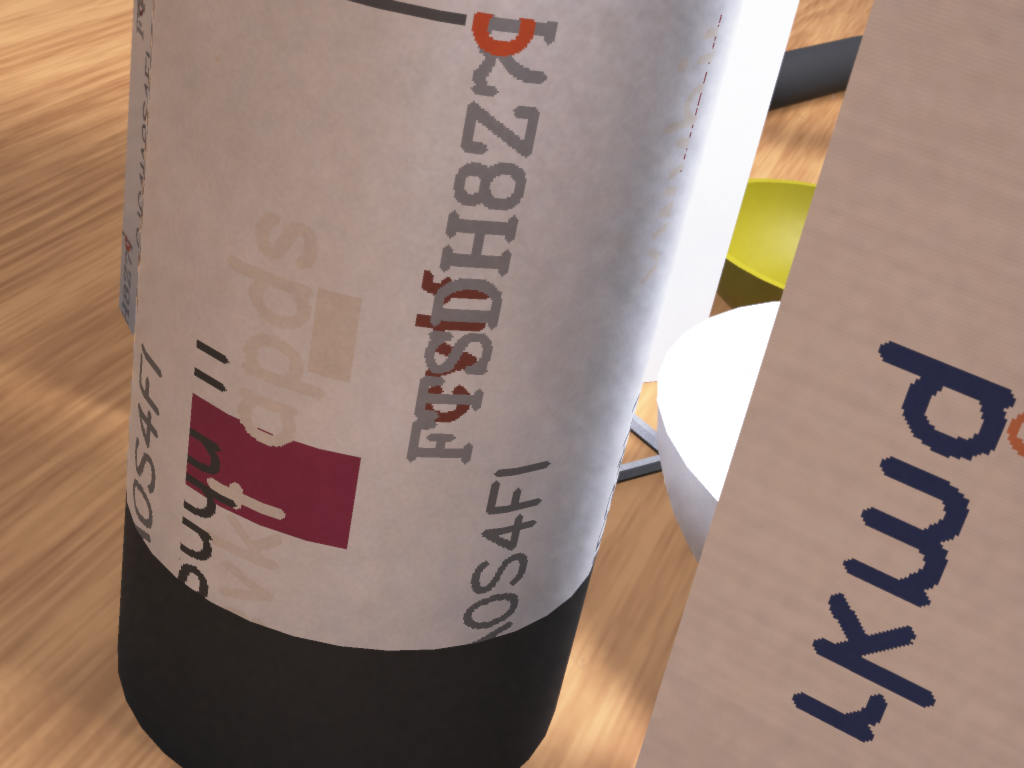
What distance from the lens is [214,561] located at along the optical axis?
0.738 ft

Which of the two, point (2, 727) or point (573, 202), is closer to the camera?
point (573, 202)

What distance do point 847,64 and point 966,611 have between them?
1.790 feet

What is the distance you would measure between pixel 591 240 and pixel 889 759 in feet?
0.262

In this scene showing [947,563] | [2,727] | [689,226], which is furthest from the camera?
[689,226]

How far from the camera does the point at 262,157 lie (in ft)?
0.623

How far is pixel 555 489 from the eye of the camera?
0.223 m

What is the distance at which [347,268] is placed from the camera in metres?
0.193

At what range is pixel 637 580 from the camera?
322mm

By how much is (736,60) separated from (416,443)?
0.188m

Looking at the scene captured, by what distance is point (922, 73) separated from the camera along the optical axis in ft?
0.483

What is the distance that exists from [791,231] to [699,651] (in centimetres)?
31.9

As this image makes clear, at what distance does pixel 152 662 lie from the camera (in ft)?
0.809

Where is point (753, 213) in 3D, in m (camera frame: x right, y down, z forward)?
(0.083, -0.058, 0.482)

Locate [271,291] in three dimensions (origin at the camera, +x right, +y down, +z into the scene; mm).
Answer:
(-34, -13, 198)

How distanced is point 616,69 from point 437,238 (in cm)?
3.3

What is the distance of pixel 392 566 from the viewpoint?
21.8 centimetres

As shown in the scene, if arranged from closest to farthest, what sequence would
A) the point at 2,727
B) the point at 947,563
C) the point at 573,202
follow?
the point at 947,563 < the point at 573,202 < the point at 2,727

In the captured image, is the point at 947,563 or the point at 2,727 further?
the point at 2,727

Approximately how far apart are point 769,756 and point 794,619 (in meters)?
0.022

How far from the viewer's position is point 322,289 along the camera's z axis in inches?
7.69

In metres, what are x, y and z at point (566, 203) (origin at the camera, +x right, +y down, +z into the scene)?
(0.007, -0.025, 0.193)
